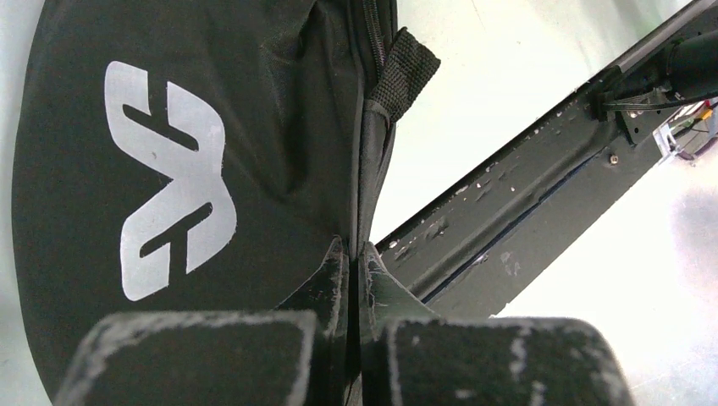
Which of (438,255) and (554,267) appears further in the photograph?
(554,267)

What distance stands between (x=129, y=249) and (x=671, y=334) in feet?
1.883

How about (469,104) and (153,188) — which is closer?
(153,188)

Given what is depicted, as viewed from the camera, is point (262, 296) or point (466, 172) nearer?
point (262, 296)

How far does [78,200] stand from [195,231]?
0.065 metres

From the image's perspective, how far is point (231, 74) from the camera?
8.86 inches

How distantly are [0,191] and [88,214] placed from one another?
5.3 cm

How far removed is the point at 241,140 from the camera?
8.99 inches

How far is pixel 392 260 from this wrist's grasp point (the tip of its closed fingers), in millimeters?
155

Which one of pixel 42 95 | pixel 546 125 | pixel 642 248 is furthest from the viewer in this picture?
pixel 642 248

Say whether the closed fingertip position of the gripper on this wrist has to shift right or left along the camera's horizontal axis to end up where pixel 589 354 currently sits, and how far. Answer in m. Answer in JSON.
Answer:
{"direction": "right", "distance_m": 0.023}

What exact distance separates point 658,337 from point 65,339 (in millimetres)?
573

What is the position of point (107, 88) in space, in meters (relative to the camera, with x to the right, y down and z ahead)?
(-0.147, -0.067, 0.209)

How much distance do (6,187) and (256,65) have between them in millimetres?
161

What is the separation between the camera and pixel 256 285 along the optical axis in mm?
231

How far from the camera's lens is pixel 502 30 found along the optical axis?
0.326 m

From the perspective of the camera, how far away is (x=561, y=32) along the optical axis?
0.350 m

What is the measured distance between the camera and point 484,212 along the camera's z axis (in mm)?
328

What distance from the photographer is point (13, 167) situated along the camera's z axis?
0.669 ft

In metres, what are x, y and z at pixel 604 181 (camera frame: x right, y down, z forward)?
(0.253, -0.023, 0.375)

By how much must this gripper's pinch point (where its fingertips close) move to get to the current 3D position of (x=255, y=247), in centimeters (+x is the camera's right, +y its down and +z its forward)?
(-6.5, 1.0, 8.2)

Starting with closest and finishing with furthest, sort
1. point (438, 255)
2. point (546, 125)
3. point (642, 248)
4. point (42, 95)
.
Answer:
point (42, 95) < point (438, 255) < point (546, 125) < point (642, 248)

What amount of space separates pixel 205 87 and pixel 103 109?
2.27 inches

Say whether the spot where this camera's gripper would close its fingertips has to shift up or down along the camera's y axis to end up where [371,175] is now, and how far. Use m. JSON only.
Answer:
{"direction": "up", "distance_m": 0.028}

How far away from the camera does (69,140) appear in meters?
0.205

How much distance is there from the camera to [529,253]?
1.136ft

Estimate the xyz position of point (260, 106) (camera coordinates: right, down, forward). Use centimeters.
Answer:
(-6.3, -6.1, 22.6)
